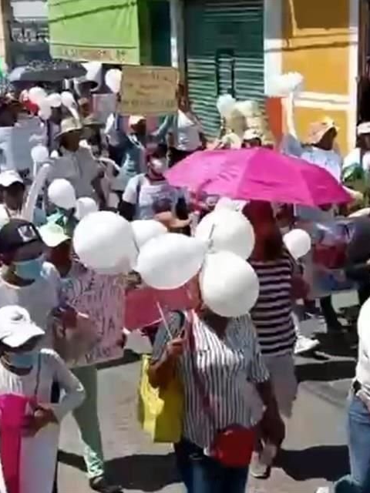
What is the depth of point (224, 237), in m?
4.69
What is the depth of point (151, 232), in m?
4.94
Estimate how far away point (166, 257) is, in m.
4.25
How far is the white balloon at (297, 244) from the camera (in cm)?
659.4
